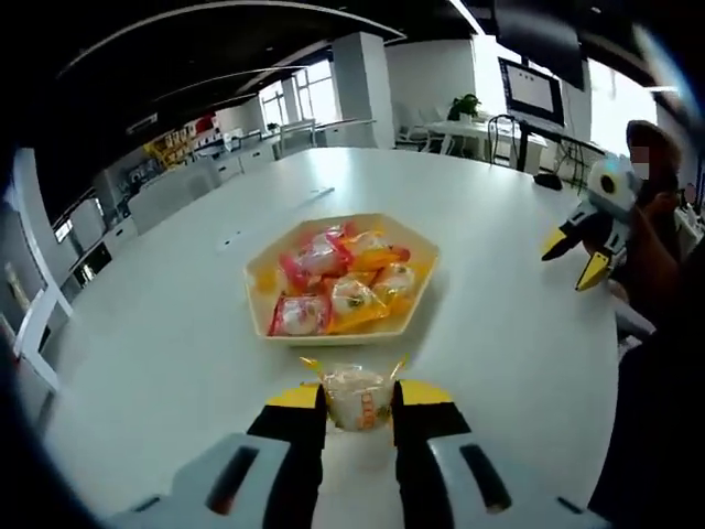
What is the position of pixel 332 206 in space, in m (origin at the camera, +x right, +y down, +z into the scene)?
(-0.051, -0.121, 0.435)

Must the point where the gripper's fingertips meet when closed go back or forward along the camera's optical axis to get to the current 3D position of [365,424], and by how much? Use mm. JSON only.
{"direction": "back", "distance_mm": 36}

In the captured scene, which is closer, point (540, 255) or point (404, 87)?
point (540, 255)

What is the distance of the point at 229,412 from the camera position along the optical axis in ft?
0.49

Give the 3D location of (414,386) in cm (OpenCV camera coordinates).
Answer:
(2.5, 5.2, 9.2)

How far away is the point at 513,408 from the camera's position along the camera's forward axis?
12.4cm

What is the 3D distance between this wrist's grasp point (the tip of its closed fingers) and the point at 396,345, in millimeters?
76

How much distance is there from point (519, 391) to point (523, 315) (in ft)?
0.27

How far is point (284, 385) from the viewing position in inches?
6.71

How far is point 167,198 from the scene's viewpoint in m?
0.69

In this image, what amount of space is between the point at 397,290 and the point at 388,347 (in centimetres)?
5.1

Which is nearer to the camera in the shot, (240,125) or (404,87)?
(404,87)

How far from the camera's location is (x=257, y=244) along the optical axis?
36.0cm

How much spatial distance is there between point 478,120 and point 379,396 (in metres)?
3.28

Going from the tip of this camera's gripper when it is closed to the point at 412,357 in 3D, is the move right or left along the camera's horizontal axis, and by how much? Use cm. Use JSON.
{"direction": "right", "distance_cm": 4.7}

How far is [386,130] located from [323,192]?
392.5 cm

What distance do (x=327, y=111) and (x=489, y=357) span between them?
5489 millimetres

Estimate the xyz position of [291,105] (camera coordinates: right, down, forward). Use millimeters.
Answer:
(-1642, -4010, 4478)

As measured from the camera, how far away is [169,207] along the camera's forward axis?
0.70m

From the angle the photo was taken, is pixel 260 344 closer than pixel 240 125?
Yes

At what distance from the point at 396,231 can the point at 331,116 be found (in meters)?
5.25

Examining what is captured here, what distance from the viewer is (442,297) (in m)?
0.23

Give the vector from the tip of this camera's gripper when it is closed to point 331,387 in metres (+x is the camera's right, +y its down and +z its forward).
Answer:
(-0.010, 0.002, -0.030)

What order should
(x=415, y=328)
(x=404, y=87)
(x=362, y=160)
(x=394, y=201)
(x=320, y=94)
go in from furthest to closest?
(x=320, y=94) > (x=404, y=87) > (x=362, y=160) > (x=394, y=201) > (x=415, y=328)

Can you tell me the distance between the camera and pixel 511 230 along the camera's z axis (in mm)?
302

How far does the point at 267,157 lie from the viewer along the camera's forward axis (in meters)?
2.08

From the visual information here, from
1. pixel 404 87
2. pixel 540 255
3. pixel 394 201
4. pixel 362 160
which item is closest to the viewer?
pixel 540 255
